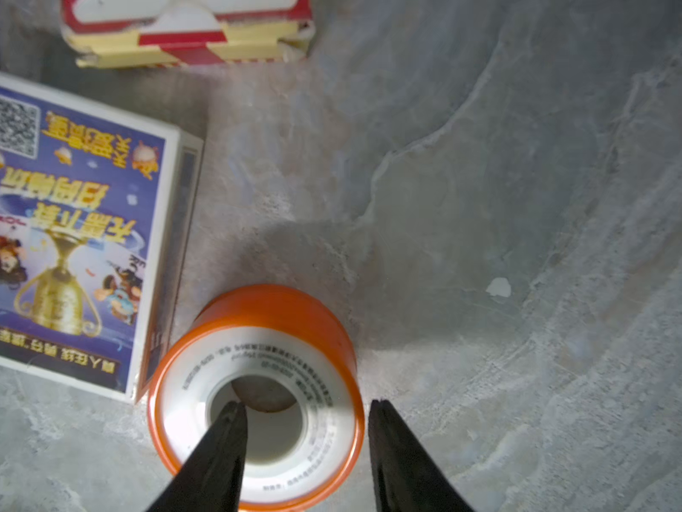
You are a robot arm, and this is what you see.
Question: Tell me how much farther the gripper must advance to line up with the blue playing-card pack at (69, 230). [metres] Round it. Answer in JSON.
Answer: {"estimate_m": 0.02}

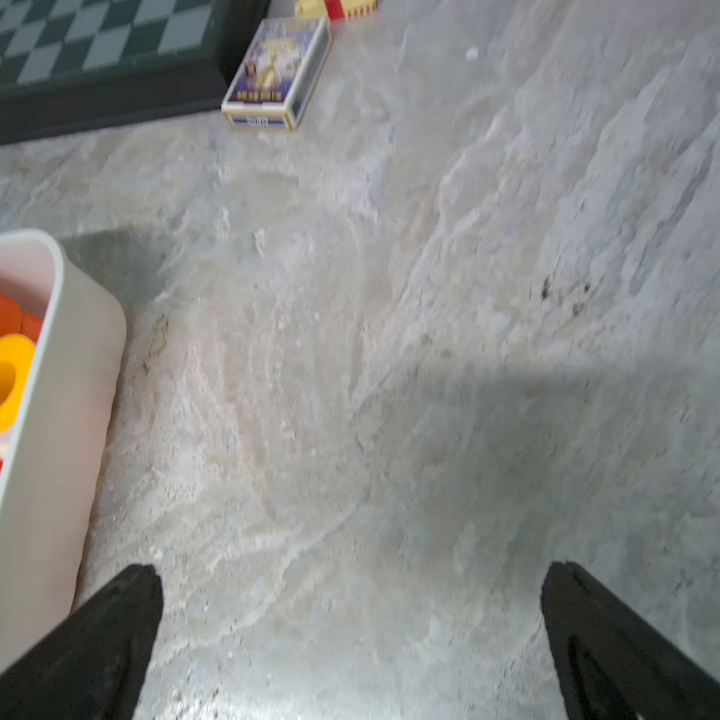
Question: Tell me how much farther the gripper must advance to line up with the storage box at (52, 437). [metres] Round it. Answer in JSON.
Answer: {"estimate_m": 0.11}

